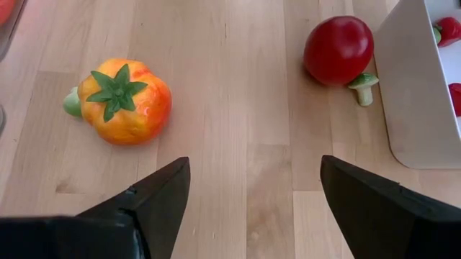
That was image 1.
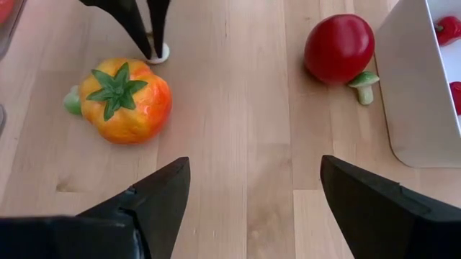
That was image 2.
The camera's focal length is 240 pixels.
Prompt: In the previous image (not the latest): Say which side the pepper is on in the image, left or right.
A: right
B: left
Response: B: left

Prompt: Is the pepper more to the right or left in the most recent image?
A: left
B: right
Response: A: left

